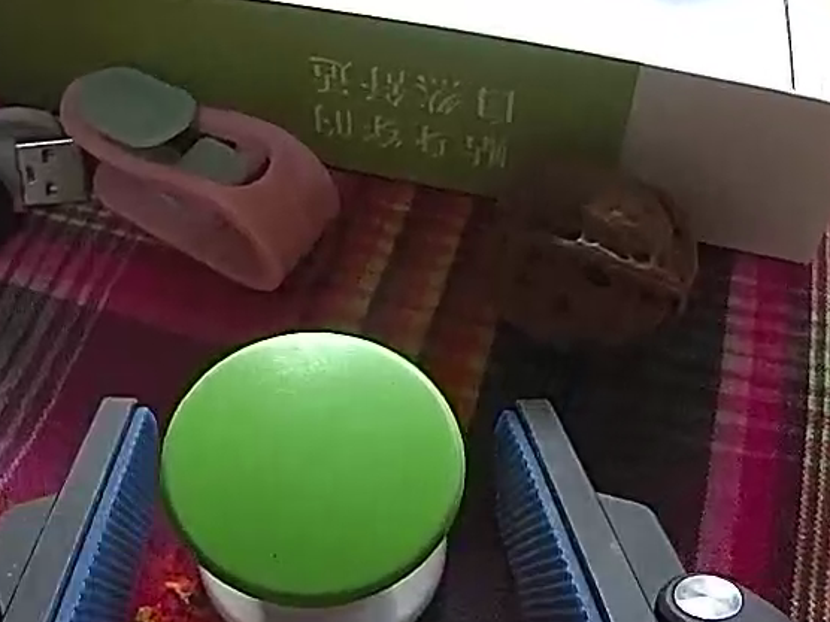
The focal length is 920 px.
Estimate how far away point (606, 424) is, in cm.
12.7
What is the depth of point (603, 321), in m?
0.12
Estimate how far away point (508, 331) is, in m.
0.14
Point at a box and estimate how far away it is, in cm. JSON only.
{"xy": [709, 84], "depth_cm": 12.0}
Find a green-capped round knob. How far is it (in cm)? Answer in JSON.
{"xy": [311, 467], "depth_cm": 9.6}
